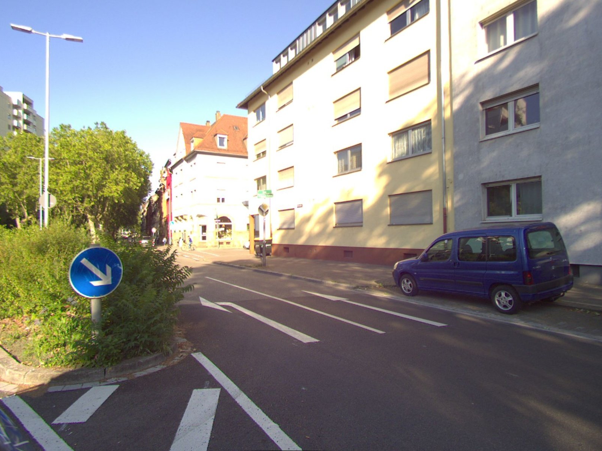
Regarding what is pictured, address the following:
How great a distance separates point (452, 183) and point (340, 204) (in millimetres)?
7122

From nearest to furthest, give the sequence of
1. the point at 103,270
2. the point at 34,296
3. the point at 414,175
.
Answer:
the point at 103,270 → the point at 34,296 → the point at 414,175

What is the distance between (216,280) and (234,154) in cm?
3580

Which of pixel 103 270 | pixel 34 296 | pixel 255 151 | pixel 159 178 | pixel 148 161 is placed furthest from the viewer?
pixel 159 178

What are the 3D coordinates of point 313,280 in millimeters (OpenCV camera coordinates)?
(439, 1914, 13504)

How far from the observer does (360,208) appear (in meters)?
18.9

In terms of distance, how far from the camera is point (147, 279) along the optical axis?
5655mm

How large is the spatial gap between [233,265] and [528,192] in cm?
1469

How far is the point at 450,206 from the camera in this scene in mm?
14273

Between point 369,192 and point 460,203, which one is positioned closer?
point 460,203

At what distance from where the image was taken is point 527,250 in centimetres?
745

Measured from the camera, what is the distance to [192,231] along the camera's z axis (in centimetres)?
4678

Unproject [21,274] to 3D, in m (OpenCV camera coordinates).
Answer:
(-4.28, 0.73, 5.61)

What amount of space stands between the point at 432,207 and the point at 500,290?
761 centimetres

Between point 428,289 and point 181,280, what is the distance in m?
6.25

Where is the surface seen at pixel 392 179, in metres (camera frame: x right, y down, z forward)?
(4.09, -2.00, 16.86)

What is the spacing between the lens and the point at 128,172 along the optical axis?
45.0m

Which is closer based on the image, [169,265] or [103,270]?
[103,270]

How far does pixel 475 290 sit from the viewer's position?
842 centimetres

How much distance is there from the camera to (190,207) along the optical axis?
4809 cm

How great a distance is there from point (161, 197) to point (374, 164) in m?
65.2

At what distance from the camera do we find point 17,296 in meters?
5.93

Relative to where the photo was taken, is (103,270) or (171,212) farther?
(171,212)
